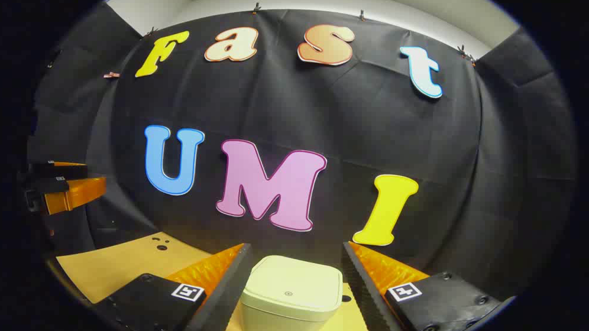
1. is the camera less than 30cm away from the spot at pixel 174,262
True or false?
False.
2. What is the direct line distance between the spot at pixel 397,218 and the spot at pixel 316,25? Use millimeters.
852mm.
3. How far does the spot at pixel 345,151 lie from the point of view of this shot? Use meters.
0.567m.
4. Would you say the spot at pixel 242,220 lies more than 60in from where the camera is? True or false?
False.
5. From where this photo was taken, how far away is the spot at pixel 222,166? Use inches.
25.2in.
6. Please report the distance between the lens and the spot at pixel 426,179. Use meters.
0.520m.
